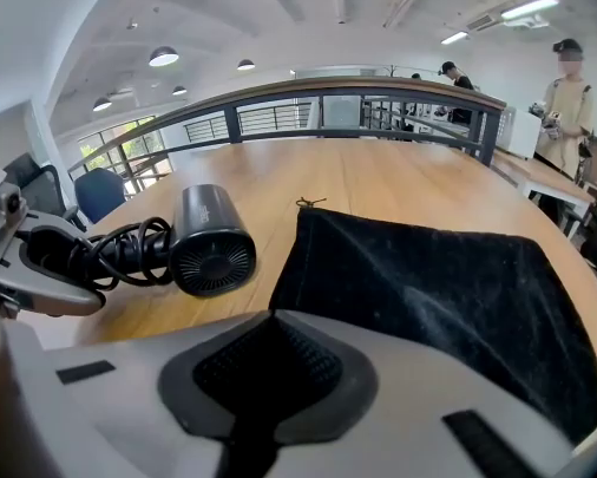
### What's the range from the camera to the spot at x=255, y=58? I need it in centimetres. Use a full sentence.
Measured from the camera, the spot at x=255, y=58 is 374.9 cm away.

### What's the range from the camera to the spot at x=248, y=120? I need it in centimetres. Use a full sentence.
Measured from the camera, the spot at x=248, y=120 is 524.5 cm away.

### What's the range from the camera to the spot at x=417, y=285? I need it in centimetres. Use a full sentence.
Measured from the camera, the spot at x=417, y=285 is 13.3 cm away.

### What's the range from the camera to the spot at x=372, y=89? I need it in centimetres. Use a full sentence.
Measured from the camera, the spot at x=372, y=89 is 55.0 cm away.

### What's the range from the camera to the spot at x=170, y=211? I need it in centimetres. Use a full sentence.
Measured from the camera, the spot at x=170, y=211 is 27.0 cm away.

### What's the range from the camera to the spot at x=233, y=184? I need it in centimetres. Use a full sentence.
Measured from the camera, the spot at x=233, y=184 is 33.5 cm away.

